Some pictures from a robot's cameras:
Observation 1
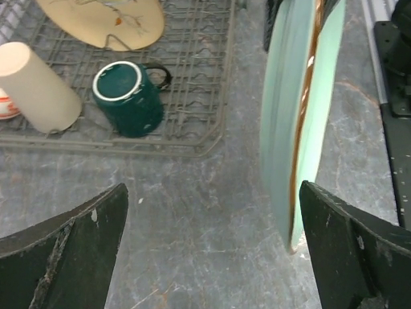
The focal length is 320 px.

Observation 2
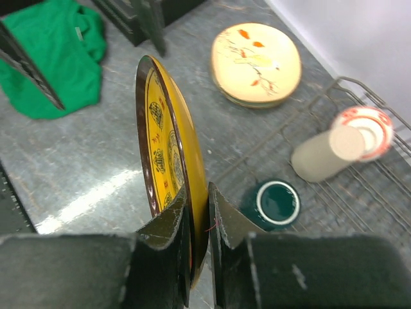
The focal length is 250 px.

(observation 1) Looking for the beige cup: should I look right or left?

left

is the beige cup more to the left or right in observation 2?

right

